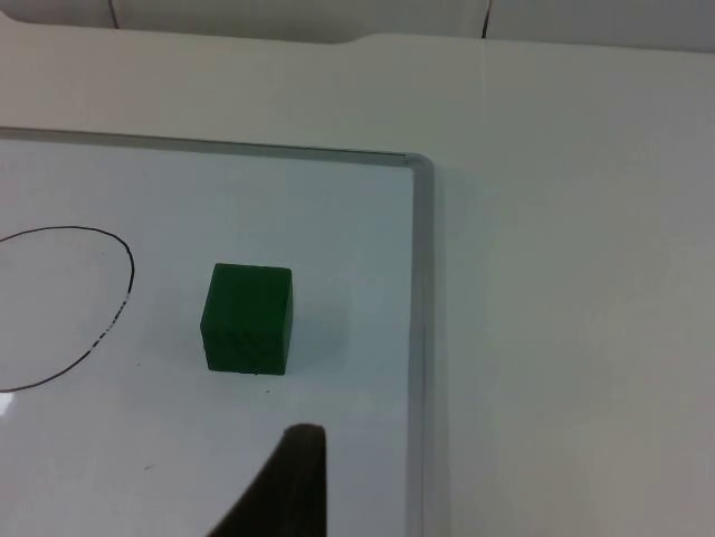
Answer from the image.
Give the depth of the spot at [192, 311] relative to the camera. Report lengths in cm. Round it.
It's 47 centimetres away.
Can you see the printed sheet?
Nope
